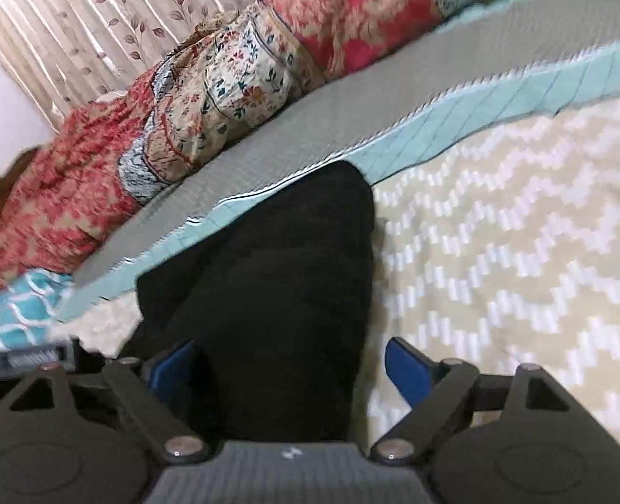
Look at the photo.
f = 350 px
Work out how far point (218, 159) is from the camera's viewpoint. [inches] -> 22.2 in.
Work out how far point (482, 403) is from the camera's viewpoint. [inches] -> 3.2 in.
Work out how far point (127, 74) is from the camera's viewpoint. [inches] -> 42.3 in.
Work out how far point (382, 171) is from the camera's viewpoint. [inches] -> 11.3 in.
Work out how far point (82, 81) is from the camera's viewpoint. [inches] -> 41.9 in.
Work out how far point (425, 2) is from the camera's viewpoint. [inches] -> 16.2 in.
